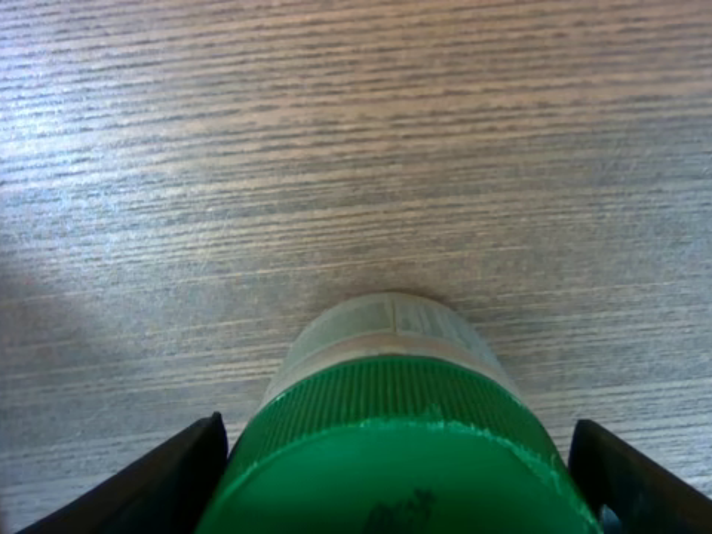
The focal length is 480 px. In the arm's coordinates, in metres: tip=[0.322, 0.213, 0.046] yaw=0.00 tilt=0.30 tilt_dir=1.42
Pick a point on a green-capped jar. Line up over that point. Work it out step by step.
Green-capped jar: at (395, 430)
Spot straight below the gripper: (389, 352)
Error right in the image ≈ -0.002 m
Error up in the image ≈ 0.016 m (as if seen from straight overhead; perspective puts the point's pixel below the landing spot)
Image right, in the arm's axes = (cos(yaw), sin(yaw)) = (cos(0.00), sin(0.00)) = (1.000, 0.000)
Image up, in the arm's axes = (-sin(yaw), cos(yaw)) = (0.000, 1.000)
Move = error right × image right + error up × image up = -0.002 × (1.000, 0.000) + 0.016 × (0.000, 1.000) = (-0.002, 0.016) m
Target = tip + move = (0.322, 0.213) + (-0.002, 0.016) = (0.320, 0.229) m
Distance to move = √((-0.002)² + 0.016²) = 0.016 m
Already lined up (within 0.02 m)? 0.016 < 0.02, so yes
